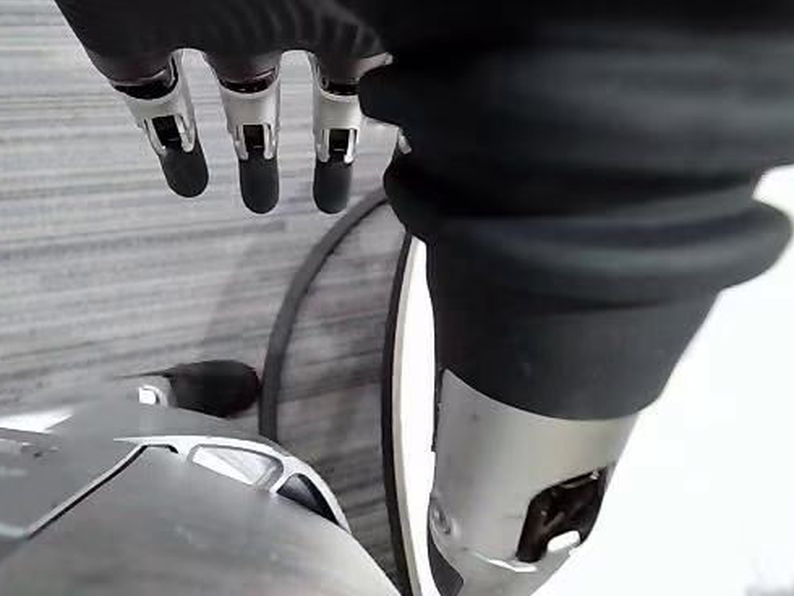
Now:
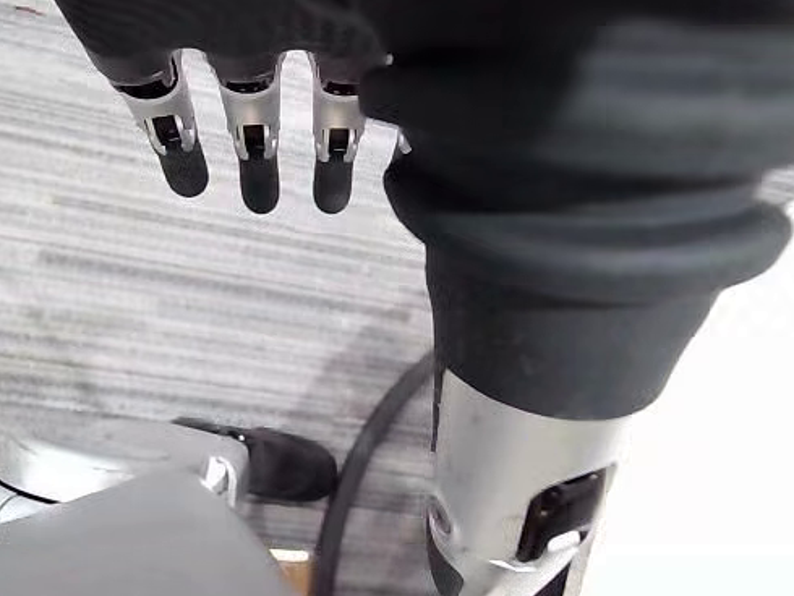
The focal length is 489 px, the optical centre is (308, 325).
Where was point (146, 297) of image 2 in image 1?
[27, 276]
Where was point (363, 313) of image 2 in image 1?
[243, 233]
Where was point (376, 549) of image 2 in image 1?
[310, 430]
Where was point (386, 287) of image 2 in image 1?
hidden
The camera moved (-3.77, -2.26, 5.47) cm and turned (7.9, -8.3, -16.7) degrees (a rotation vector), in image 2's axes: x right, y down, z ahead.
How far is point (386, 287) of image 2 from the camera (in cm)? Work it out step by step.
In image 1: hidden, so can't triangulate
Depth ≈ 63.8 cm
